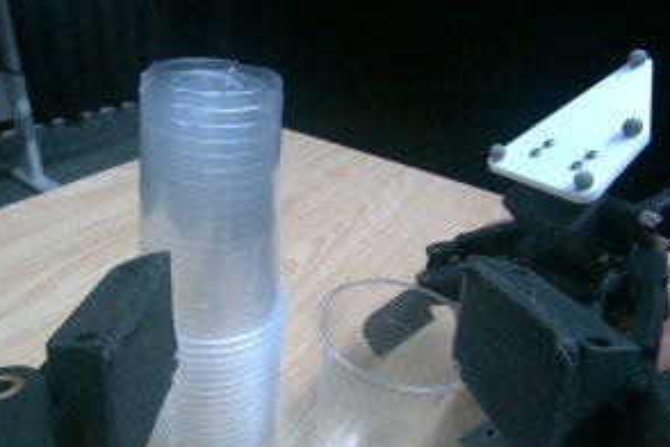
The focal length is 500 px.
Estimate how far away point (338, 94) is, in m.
1.053
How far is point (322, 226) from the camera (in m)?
0.473
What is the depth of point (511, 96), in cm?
79.0
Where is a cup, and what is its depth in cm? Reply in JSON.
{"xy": [377, 439], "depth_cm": 20.8}
